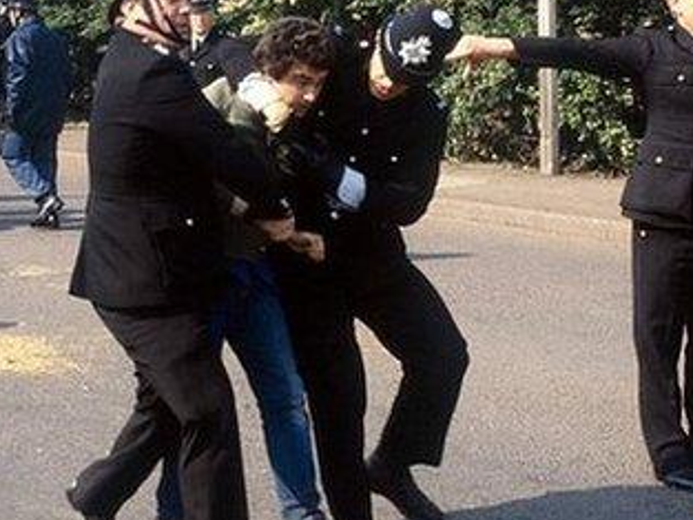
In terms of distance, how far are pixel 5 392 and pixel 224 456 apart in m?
3.59

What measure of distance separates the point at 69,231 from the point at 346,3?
5.90 meters

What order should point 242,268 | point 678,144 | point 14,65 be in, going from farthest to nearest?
point 14,65 → point 678,144 → point 242,268

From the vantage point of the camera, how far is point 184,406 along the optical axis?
5204mm

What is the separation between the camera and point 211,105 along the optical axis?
5243mm

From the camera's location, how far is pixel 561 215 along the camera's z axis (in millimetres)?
14610

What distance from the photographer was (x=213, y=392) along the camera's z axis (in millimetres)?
5223

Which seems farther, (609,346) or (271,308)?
(609,346)

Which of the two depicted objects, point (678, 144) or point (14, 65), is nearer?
point (678, 144)

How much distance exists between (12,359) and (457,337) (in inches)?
149

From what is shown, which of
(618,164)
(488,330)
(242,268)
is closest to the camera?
(242,268)

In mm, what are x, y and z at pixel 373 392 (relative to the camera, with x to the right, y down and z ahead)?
(120, 601, 8591)

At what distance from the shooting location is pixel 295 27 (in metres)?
5.50

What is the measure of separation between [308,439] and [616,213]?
9.00 meters

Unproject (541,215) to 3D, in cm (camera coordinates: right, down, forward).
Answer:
(151, -34, 1478)

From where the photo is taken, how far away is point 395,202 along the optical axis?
5.77 metres

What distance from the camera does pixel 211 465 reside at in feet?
17.2

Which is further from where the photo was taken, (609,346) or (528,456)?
(609,346)

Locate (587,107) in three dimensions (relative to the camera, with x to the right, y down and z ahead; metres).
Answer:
(2.17, -1.38, 17.17)

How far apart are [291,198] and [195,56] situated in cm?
130

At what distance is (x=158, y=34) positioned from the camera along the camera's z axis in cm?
522

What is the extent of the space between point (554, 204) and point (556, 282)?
3.46m

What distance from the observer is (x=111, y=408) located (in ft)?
27.0
